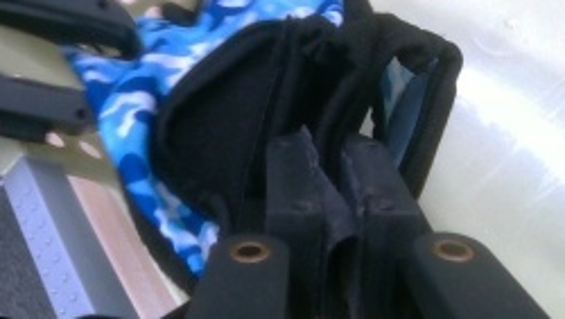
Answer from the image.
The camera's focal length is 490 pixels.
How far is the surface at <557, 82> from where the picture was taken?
~16.6 centimetres
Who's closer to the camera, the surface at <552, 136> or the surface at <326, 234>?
the surface at <326, 234>
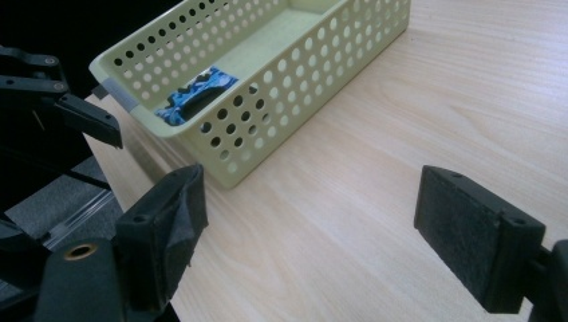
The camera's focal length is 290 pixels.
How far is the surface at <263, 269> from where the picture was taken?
~20.0 centimetres
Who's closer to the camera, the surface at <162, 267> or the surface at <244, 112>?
the surface at <162, 267>
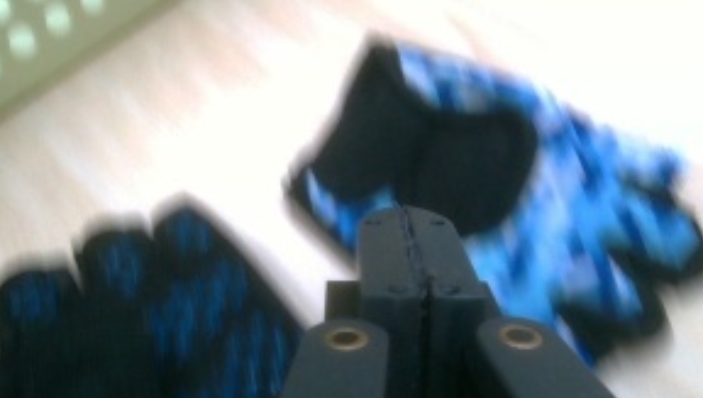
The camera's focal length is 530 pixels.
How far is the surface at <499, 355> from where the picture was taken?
~6.6 centimetres
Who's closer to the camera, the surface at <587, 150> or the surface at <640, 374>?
the surface at <640, 374>
